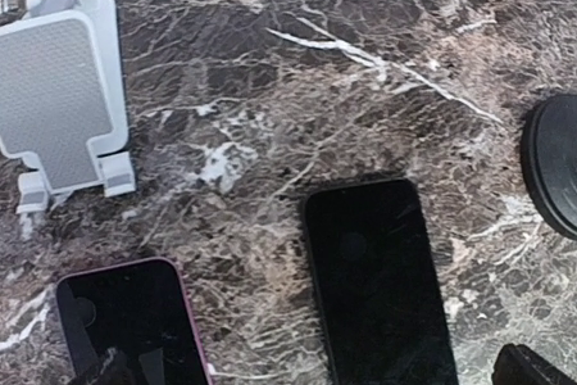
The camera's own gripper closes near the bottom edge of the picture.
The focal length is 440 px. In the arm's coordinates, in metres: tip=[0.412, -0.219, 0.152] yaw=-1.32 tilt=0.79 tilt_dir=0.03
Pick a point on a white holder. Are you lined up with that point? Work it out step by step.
White holder: pixel (49, 102)
Going straight down, the gripper lands at: (262, 336)
Error right in the image ≈ -0.111 m
Error up in the image ≈ 0.104 m
Image right, in the arm's axes = (cos(yaw), sin(yaw)) = (cos(-1.32), sin(-1.32)) = (0.248, -0.969)
Image up, in the arm's axes = (-sin(yaw), cos(yaw)) = (0.969, 0.248)
Move = error right * image right + error up * image up = -0.111 * (0.248, -0.969) + 0.104 * (0.969, 0.248) = (0.073, 0.133) m
New position = tip + move = (0.412, -0.219) + (0.073, 0.133) = (0.485, -0.086) m
Distance to move = sqrt(0.073^2 + 0.133^2) = 0.152 m
Lined up (within 0.02 m)? 0.152 >= 0.02, so no
